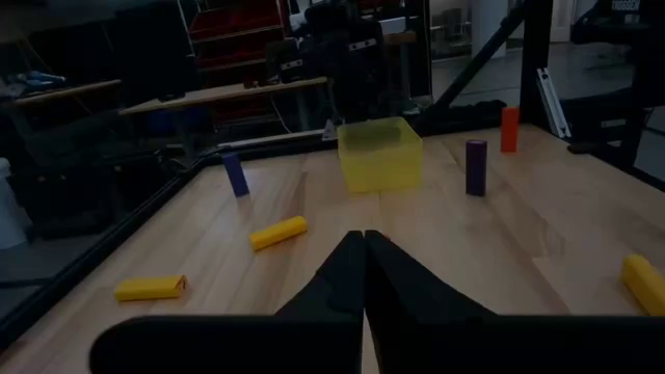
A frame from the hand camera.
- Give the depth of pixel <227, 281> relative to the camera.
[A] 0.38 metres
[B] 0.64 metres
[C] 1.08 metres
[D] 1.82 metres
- [A]
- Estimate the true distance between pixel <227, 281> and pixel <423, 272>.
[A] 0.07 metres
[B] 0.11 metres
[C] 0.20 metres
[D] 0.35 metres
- [D]
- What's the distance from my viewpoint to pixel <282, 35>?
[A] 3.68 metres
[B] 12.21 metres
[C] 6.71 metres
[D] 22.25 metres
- [A]
